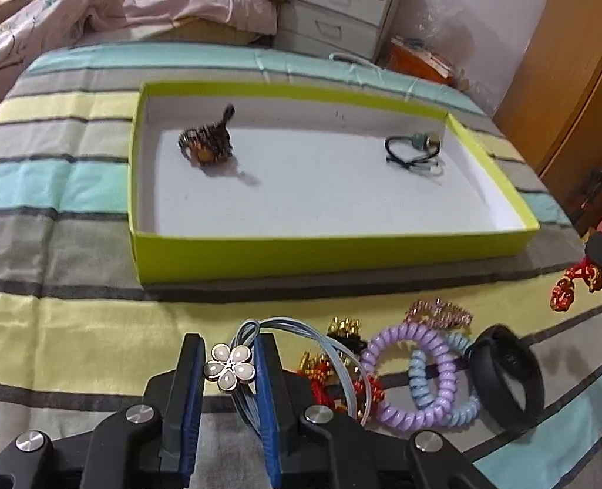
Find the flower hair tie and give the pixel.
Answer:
(228, 367)

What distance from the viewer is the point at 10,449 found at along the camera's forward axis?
50 millimetres

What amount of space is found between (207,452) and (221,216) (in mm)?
123

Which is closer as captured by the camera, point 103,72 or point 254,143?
point 254,143

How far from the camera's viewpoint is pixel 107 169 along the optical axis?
197 mm

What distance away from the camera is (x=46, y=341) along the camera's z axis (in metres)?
0.122

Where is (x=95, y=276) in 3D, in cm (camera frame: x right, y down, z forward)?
(-9.6, 1.5, 14.9)

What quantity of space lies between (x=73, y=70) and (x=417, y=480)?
0.387 meters

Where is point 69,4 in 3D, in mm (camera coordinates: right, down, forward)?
(-394, -449, 448)

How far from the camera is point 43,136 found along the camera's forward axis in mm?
199

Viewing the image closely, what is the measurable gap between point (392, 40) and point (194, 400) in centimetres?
162.5

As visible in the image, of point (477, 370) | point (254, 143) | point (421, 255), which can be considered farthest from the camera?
point (254, 143)

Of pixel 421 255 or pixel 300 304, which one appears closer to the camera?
pixel 300 304

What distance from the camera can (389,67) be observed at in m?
1.350

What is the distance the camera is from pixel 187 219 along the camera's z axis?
0.617 ft

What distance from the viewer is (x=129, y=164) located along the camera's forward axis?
160 mm

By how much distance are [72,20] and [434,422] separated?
77.7cm

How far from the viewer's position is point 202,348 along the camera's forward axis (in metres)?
0.109

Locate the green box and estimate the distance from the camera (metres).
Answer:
(312, 255), 0.172 metres
